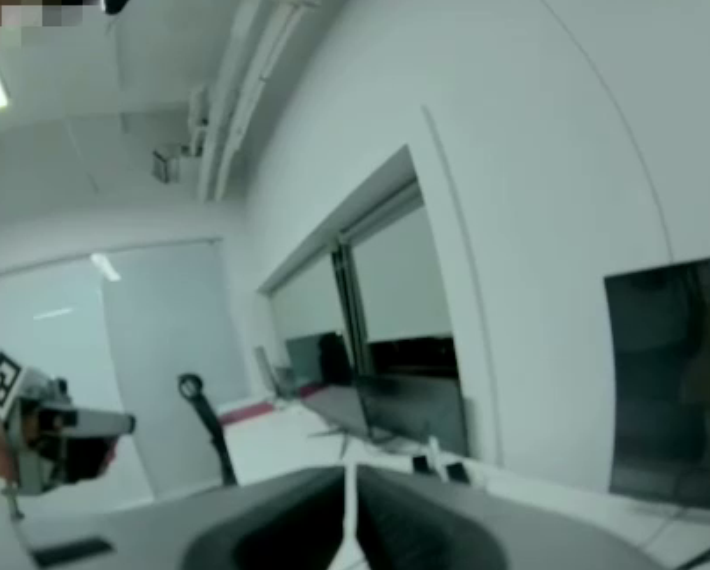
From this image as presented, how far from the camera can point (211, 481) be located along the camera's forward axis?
1.901 meters

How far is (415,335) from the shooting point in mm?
1130

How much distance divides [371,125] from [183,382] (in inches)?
66.76

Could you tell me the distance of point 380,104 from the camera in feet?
3.155

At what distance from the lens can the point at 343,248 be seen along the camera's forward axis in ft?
4.843

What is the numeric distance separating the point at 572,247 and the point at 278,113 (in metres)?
2.000

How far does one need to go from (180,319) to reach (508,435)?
103.18 inches

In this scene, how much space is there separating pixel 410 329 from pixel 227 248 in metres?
2.156

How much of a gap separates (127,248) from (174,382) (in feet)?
4.456

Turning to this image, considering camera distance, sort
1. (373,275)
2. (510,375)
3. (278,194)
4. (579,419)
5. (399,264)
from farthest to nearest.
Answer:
(278,194), (373,275), (399,264), (510,375), (579,419)

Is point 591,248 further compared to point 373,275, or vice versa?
point 373,275

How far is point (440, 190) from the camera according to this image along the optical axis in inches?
29.98

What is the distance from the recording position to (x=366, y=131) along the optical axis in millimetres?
1038

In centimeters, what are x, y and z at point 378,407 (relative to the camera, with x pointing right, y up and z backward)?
(9.6, -47.6, -96.4)

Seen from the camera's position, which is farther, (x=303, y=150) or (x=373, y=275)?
(x=303, y=150)

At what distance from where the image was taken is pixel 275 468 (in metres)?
0.787

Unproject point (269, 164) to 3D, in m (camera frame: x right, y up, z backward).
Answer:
(-0.648, 0.951, -1.987)

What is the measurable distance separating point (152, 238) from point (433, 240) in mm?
2562

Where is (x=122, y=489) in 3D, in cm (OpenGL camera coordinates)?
(-210.2, -170.5, -142.8)

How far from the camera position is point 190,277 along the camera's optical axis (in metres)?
2.348

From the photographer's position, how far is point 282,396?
1.991 meters

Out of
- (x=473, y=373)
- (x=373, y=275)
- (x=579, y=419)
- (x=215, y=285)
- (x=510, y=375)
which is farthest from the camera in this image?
(x=215, y=285)

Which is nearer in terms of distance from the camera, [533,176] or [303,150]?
[533,176]
